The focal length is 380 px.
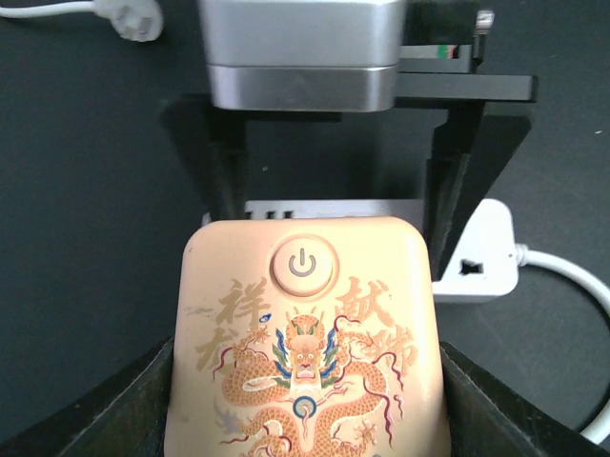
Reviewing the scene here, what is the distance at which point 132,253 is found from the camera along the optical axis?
0.236 metres

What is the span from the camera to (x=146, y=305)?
0.225 metres

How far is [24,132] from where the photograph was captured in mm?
276

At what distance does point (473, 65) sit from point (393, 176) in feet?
0.330

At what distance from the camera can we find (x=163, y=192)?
0.246 metres

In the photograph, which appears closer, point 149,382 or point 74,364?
point 149,382

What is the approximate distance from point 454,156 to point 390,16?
0.102 meters

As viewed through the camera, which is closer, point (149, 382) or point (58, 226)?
point (149, 382)

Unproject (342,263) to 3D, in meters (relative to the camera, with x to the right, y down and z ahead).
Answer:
(0.008, 0.007, 0.082)

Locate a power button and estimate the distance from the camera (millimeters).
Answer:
(301, 264), 81 millimeters

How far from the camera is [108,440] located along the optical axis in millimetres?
62

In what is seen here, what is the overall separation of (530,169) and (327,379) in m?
0.204

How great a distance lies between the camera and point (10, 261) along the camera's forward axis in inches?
9.69

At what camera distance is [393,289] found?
80mm

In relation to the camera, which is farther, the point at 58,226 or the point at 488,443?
the point at 58,226

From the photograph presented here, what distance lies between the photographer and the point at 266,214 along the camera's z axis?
20.2 centimetres

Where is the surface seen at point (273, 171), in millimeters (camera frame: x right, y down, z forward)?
(-21, -38, 240)

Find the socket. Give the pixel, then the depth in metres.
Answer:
[477, 267], 0.182 metres
